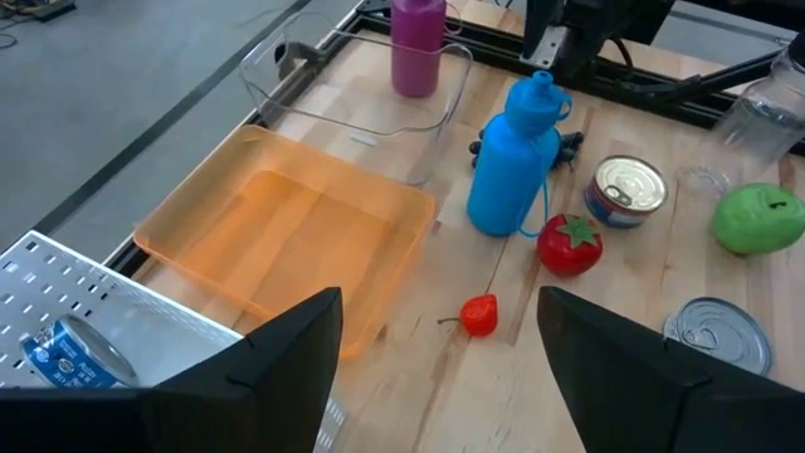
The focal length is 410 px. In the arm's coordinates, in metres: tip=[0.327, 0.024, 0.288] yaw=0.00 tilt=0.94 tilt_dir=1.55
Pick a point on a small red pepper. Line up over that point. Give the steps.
Small red pepper: at (479, 310)
Where the gripper would land: (407, 441)
Gap right in the image ~ 0.069 m
Gap up in the image ~ 0.112 m
Image right, in the arm's axes = (cos(yaw), sin(yaw)) = (cos(0.00), sin(0.00)) = (1.000, 0.000)
Image up, in the arm's axes = (-sin(yaw), cos(yaw)) = (0.000, 1.000)
Move = gap right * image right + gap up * image up = 0.069 * (1.000, 0.000) + 0.112 * (0.000, 1.000) = (0.069, 0.112) m
Target = tip + move = (0.327, 0.024) + (0.069, 0.112) = (0.396, 0.136) m
Distance to move = sqrt(0.069**2 + 0.112**2) = 0.132 m
Lined up before moving (within 0.02 m)? 0.132 >= 0.02, so no
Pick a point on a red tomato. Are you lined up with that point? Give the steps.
Red tomato: at (569, 240)
Where the gripper would land: (407, 441)
Gap right in the image ~ 0.163 m
Gap up in the image ~ 0.178 m
Image right, in the arm's axes = (cos(yaw), sin(yaw)) = (cos(0.00), sin(0.00)) = (1.000, 0.000)
Image up, in the arm's axes = (-sin(yaw), cos(yaw)) = (0.000, 1.000)
Move = gap right * image right + gap up * image up = 0.163 * (1.000, 0.000) + 0.178 * (0.000, 1.000) = (0.163, 0.178) m
Target = tip + move = (0.327, 0.024) + (0.163, 0.178) = (0.490, 0.202) m
Distance to move = sqrt(0.163**2 + 0.178**2) = 0.241 m
Lined up (within 0.02 m)? 0.241 >= 0.02, so no
